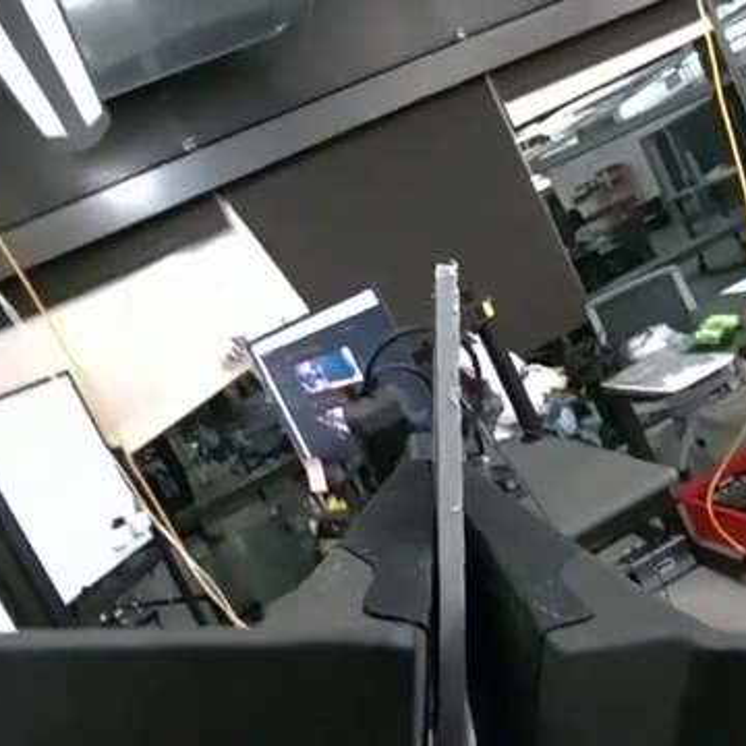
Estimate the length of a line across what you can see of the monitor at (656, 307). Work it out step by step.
Real span ≈ 42.5 cm
Edge pixels: (596, 331), (690, 294)
Span in pixels = √((690 − 596)² + (331 − 294)²) = 101 px
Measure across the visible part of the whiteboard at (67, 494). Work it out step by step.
Real span ≈ 79.9 cm
Edge pixels: (12, 394), (109, 568)
Span in pixels = √((109 − 12)² + (568 − 394)²) = 199 px
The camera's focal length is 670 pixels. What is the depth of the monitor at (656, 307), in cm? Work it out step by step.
Distance = focal length × real span / span in pixels = 670 × 42.5 / 101 = 281.9 cm
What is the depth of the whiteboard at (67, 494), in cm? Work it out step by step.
Distance = focal length × real span / span in pixels = 670 × 79.9 / 199 = 269.0 cm
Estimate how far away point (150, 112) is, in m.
2.985
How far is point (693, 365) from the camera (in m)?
2.178
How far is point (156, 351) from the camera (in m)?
3.014
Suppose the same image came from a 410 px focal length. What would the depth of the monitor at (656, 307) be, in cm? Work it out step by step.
Distance = focal length × real span / span in pixels = 410 × 42.5 / 101 = 172.5 cm
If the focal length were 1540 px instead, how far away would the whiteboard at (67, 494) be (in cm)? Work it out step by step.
Distance = focal length × real span / span in pixels = 1540 × 79.9 / 199 = 618.3 cm
